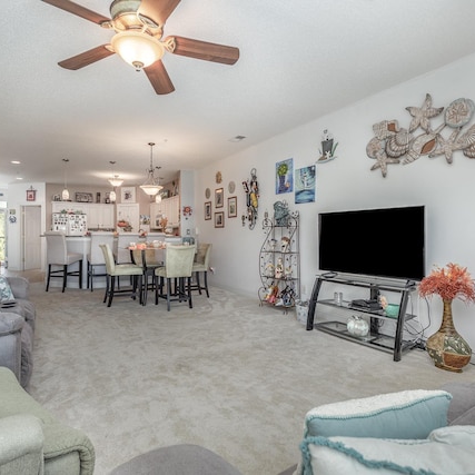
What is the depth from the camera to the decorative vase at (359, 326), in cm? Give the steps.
Opposite edges: (346, 326), (369, 326)
True span across the line of sight ≈ 24.0 cm
Span in pixels = 369 − 346 = 23 px
Focal length ≈ 330 px
Depth = focal length × true span ÷ span in pixels = 330 × 24.0 ÷ 23 = 344.3 cm
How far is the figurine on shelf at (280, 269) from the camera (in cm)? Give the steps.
Opposite edges: (280, 257), (280, 278)
True span across the line of sight ≈ 30.1 cm
Span in pixels = 278 − 257 = 21 px
Depth = focal length × true span ÷ span in pixels = 330 × 30.1 ÷ 21 = 473.0 cm
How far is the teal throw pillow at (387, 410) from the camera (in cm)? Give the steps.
Opposite edges: (306, 413), (447, 413)
True span across the line of sight ≈ 28.4 cm
Span in pixels = 447 − 306 = 141 px
Depth = focal length × true span ÷ span in pixels = 330 × 28.4 ÷ 141 = 66.5 cm
